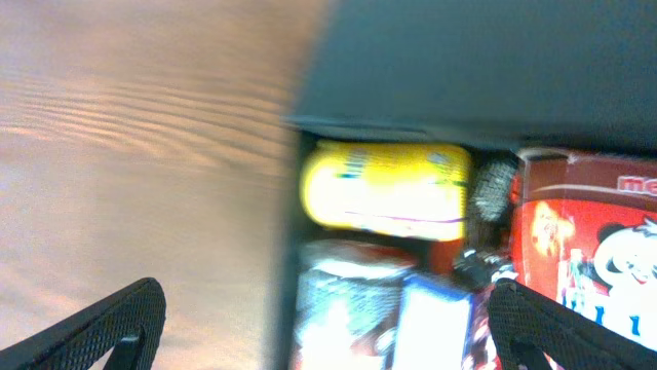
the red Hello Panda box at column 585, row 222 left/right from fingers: Right 10.4cm
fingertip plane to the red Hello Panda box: 4.2cm
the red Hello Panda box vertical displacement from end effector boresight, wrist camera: Up 0.2cm
